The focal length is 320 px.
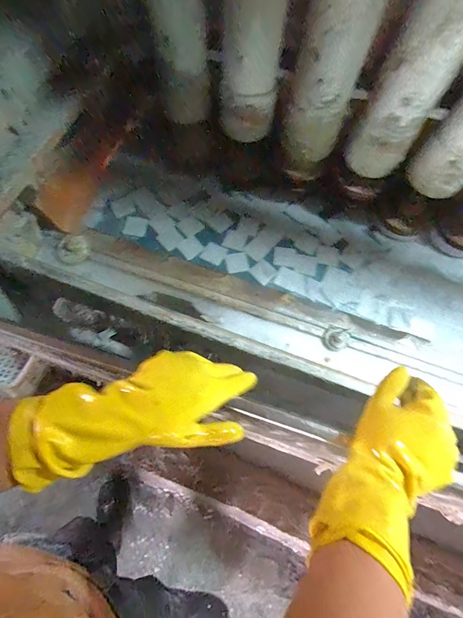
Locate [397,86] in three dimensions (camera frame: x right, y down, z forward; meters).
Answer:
(0.253, -0.338, 0.480)

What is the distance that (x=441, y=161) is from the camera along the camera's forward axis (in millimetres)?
548

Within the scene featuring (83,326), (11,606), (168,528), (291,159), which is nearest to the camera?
(11,606)

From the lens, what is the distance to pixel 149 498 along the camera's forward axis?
110.1 centimetres

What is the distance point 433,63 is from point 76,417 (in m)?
0.622

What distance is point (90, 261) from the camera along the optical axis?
0.701m

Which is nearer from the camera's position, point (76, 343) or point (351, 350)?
point (351, 350)

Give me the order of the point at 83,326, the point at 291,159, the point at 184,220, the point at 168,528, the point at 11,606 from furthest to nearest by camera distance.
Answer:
the point at 168,528 > the point at 83,326 > the point at 184,220 > the point at 291,159 > the point at 11,606

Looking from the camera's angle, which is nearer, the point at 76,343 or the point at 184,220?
the point at 184,220

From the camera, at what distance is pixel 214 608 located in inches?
38.85

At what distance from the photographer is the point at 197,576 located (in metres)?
1.036

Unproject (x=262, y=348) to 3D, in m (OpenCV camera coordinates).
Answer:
(0.051, 0.064, 0.518)

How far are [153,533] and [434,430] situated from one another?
3.598ft

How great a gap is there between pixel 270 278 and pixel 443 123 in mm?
402

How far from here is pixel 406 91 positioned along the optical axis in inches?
18.50

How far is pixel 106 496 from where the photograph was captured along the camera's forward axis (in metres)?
1.091

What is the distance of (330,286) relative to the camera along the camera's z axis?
68.0 centimetres

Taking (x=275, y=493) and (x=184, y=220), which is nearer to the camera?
(x=184, y=220)

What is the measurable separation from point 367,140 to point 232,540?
1.227 m

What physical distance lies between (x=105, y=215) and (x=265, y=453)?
33.92 inches

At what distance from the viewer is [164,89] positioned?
522 millimetres

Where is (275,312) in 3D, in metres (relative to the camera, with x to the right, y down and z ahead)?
(0.094, 0.008, 0.668)

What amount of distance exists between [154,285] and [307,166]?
408mm
